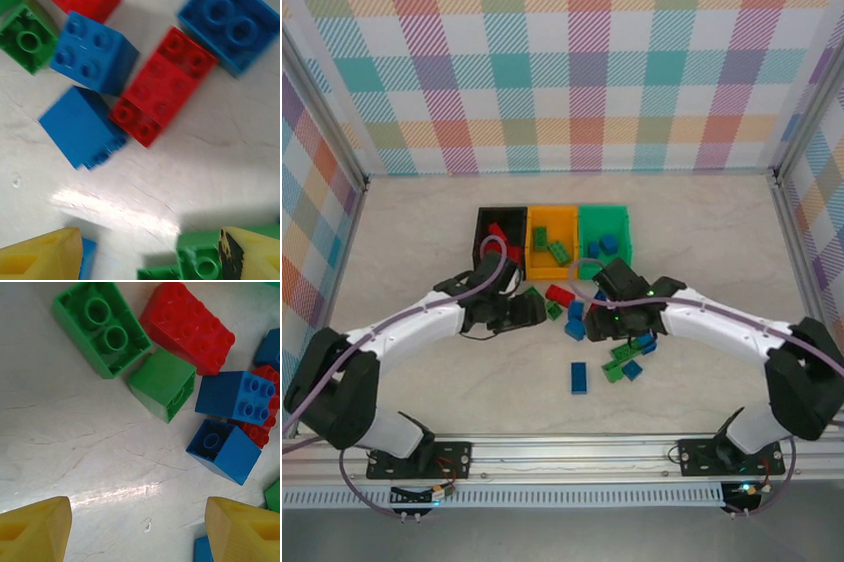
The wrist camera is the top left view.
(1) how far do my fingers have to go to hit the green brick at (200, 267), each way
Report lengths in cm. Just the number. Count right and up and forward as positive.
Solution: (3.1, -5.5, 3.0)
